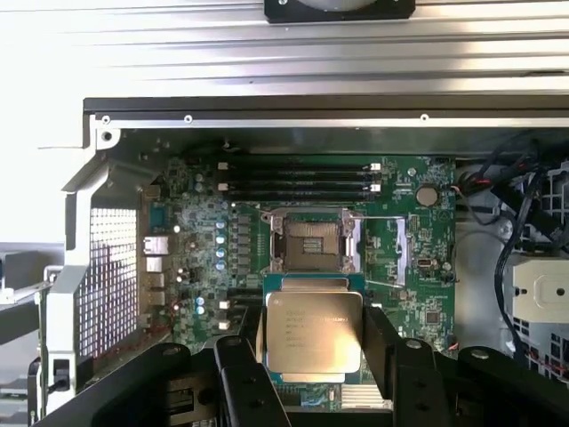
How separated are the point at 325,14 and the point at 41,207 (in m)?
0.374

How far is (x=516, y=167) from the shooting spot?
346 mm

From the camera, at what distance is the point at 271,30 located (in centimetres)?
37.7

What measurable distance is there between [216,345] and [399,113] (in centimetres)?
16.2

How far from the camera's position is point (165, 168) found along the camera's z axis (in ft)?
1.182

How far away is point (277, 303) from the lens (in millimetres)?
140

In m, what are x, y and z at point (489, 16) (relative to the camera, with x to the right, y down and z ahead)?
(0.217, -0.212, 0.365)

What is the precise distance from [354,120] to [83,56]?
34.8 centimetres

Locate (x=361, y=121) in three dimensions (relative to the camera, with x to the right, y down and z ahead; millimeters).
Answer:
(44, -55, 201)

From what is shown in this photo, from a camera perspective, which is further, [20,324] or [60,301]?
[20,324]

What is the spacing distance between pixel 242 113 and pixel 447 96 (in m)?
0.117

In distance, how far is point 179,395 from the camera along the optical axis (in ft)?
0.312

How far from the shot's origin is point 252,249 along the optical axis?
1.164 ft

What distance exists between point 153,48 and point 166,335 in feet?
1.013

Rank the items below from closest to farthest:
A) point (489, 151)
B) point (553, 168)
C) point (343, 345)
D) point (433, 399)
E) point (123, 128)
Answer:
1. point (433, 399)
2. point (343, 345)
3. point (123, 128)
4. point (553, 168)
5. point (489, 151)

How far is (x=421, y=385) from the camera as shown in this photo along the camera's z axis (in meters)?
0.082

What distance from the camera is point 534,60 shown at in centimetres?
36.2

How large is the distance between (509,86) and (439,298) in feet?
0.770

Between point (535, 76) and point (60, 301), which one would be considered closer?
point (60, 301)

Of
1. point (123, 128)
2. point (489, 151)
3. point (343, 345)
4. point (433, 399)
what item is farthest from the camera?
point (489, 151)

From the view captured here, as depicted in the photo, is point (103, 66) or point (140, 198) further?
point (103, 66)

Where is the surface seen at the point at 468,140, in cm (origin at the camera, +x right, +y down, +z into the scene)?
(15.4, -6.4, 29.0)

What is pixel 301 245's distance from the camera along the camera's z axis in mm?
346
